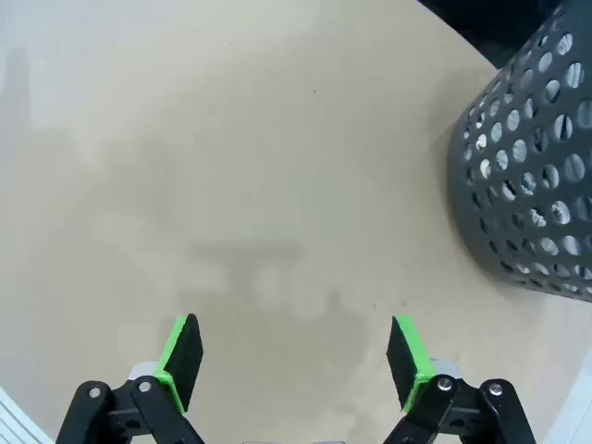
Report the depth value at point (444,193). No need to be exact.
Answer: About 11 in.
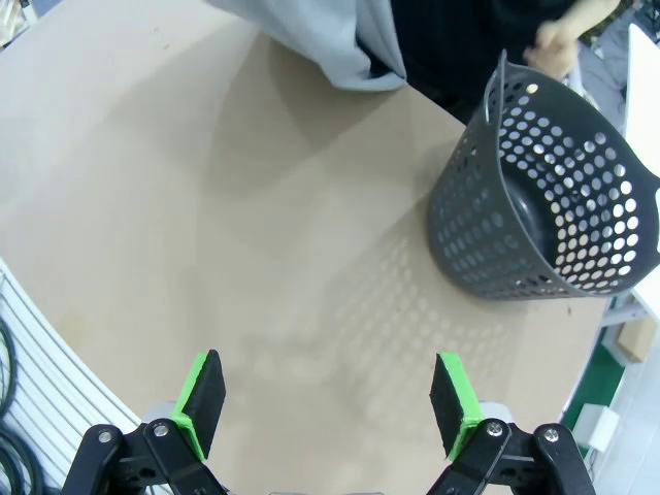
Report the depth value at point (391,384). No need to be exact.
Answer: About 16 in.
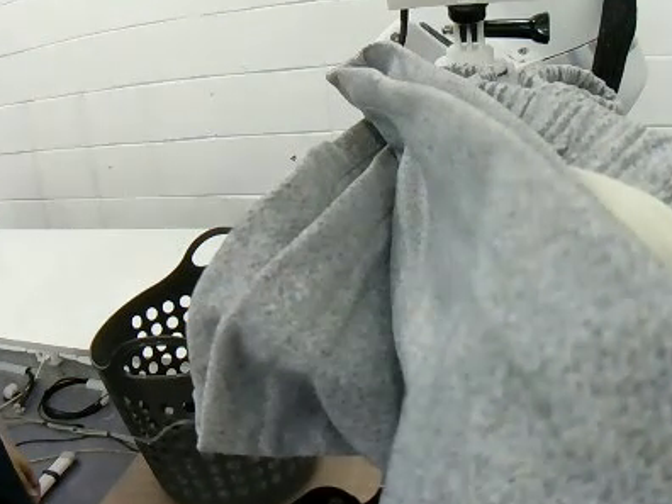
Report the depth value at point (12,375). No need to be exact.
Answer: About 101 in.
